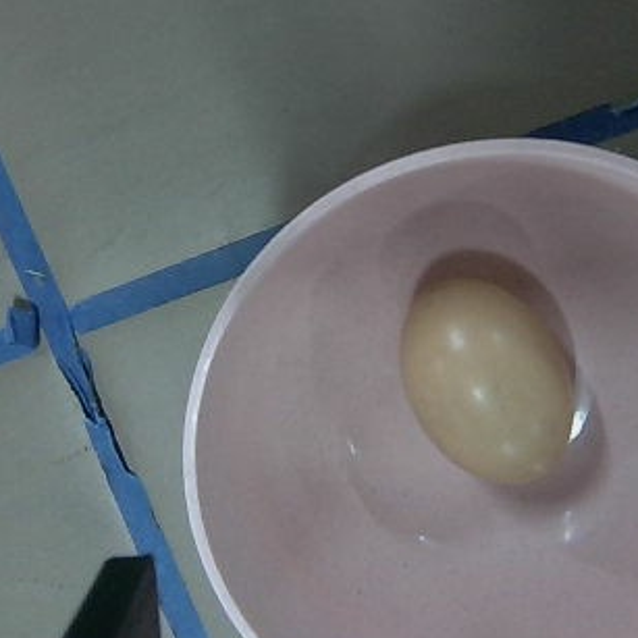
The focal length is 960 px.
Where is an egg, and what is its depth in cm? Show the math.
Pixel: (485, 373)
Endpoints: (488, 283), (488, 481)
Apparent size = 481 - 283 = 198 px
Physical size ~ 5.2 cm
Distance from the camera = focal length * physical size / apparent size = 960 * 5.2 / 198 = 25.2 cm
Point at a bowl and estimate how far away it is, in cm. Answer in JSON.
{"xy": [412, 593], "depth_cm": 26.6}
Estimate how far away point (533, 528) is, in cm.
28.0
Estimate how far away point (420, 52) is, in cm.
26.9
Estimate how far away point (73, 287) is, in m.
0.284
